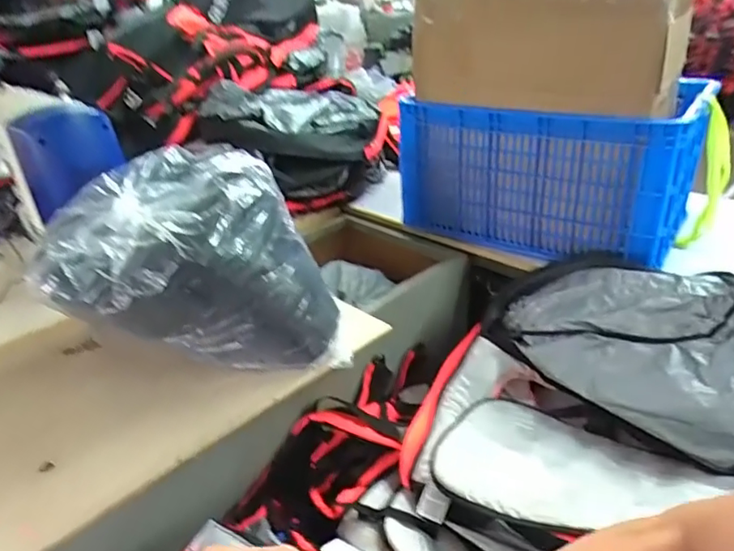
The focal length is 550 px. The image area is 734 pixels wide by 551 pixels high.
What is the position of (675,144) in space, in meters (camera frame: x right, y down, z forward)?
(0.520, -0.221, 0.930)

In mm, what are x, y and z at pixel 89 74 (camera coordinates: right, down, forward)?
(-897, -648, 1782)

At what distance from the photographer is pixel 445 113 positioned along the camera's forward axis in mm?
1150

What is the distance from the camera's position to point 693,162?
1.143 metres

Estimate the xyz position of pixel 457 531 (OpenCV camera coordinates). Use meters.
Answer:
(0.136, 0.384, 0.828)

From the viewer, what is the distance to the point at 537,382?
3.420ft

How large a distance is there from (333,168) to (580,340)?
2.431ft

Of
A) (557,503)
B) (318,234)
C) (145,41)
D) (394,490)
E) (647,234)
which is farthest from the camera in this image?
(145,41)

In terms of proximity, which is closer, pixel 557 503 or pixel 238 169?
pixel 557 503

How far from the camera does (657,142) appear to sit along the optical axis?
3.032ft

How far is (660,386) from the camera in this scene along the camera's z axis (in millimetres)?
845

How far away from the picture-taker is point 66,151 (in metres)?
1.081

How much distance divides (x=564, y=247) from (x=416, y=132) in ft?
1.328

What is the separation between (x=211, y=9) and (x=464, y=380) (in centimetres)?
136.4

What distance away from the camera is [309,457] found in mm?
1006

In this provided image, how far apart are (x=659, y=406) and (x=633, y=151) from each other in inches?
17.04

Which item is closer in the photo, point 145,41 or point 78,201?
point 78,201

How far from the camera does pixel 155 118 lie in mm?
1462

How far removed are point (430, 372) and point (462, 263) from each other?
0.259 metres

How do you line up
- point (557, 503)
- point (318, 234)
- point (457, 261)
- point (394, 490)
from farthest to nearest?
point (318, 234) → point (457, 261) → point (394, 490) → point (557, 503)

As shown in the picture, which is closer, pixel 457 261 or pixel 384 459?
pixel 384 459

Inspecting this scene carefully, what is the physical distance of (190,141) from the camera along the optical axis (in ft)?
4.582

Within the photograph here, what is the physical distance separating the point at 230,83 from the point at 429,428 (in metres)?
0.930
